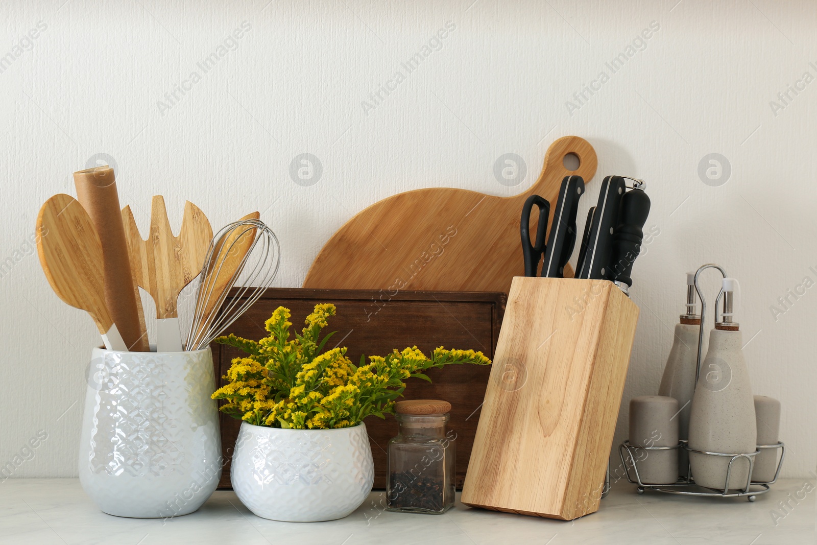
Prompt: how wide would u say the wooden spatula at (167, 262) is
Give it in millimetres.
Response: approximately 70 millimetres

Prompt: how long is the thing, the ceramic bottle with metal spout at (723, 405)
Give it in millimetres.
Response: approximately 200 millimetres

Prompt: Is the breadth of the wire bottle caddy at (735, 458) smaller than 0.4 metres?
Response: yes

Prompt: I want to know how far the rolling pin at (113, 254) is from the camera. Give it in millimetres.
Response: approximately 836 millimetres

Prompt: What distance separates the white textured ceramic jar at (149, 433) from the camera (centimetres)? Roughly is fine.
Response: approximately 80 centimetres

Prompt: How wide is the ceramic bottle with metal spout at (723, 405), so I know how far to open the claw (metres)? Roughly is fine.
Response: approximately 0.06 metres

